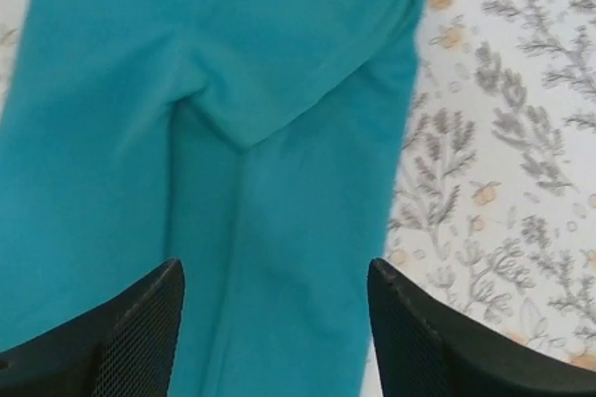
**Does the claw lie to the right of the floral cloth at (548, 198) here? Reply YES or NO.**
NO

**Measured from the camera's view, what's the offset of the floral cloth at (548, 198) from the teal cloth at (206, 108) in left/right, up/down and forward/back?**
209 mm to the right, 48 mm down, 46 mm forward

